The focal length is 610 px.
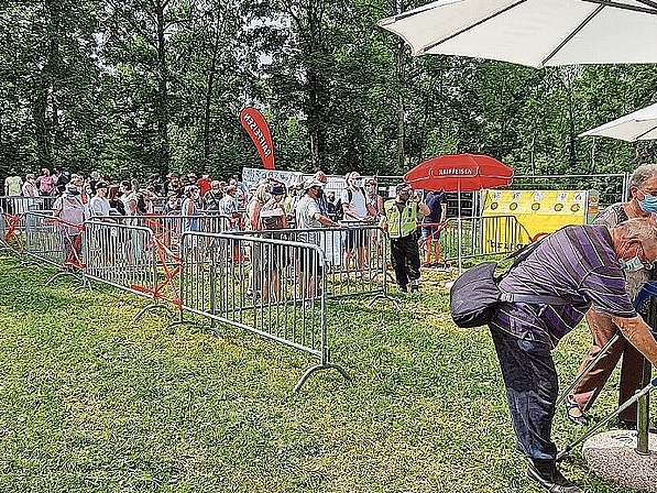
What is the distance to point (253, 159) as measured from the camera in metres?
37.8

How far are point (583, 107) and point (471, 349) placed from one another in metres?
40.0

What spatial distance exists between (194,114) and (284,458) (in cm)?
3616

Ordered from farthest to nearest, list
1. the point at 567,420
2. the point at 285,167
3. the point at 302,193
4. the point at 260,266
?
the point at 285,167 → the point at 302,193 → the point at 260,266 → the point at 567,420

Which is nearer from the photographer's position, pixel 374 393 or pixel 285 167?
pixel 374 393

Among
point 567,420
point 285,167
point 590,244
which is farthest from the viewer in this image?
point 285,167

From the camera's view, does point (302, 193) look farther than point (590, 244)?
Yes

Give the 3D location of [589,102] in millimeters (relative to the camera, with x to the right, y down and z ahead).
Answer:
(17631, -9712, 41806)

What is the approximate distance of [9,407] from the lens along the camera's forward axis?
5224 millimetres

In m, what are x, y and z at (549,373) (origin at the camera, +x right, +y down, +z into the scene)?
(1.31, 0.75, 3.66)

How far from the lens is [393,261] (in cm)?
1044

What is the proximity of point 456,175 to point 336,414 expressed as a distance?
966cm

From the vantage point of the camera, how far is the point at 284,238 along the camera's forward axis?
9.45 meters

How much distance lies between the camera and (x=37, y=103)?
32206 mm

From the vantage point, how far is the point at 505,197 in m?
16.5

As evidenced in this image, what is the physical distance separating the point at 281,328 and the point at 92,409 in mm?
2901

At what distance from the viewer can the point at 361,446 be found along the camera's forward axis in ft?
15.1

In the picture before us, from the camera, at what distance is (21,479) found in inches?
159

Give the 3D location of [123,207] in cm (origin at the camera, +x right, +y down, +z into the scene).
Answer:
(-489, -93, 1458)

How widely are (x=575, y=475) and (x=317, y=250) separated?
2965 mm

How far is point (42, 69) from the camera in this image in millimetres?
31806

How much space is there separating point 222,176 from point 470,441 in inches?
1327

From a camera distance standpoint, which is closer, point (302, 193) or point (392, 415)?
point (392, 415)
